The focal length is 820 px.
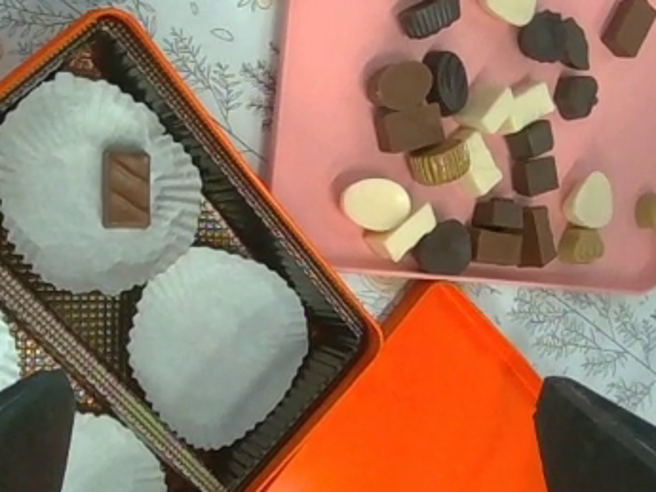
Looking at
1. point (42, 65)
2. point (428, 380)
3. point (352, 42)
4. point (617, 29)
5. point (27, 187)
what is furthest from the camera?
point (617, 29)

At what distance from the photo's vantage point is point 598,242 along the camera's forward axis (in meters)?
0.520

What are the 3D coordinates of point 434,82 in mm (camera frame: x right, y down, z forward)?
(58, -88, 450)

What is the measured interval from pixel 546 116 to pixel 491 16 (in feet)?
0.238

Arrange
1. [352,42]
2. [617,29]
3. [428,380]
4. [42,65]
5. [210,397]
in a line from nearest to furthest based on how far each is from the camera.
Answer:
[42,65] < [210,397] < [352,42] < [428,380] < [617,29]

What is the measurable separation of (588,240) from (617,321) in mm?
77

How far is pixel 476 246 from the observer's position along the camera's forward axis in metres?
0.470

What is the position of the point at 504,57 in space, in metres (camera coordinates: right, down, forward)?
(0.104, -0.110, 0.488)

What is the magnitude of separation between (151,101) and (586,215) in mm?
285

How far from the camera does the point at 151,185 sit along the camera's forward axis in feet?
1.224

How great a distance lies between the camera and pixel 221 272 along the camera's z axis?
1.283ft

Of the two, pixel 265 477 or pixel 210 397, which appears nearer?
pixel 265 477

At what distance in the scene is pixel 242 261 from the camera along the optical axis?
0.392 meters

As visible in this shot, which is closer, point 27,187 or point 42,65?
point 42,65

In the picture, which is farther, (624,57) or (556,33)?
(624,57)

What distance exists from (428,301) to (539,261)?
2.82 inches

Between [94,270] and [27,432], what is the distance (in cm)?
24.3

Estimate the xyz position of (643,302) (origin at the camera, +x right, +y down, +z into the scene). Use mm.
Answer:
(219, 40, 566)

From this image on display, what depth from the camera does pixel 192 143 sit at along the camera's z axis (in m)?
0.362

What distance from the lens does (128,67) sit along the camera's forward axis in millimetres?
349

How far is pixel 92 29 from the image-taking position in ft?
1.083

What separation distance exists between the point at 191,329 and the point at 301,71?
0.144 meters

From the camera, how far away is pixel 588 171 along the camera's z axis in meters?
0.528
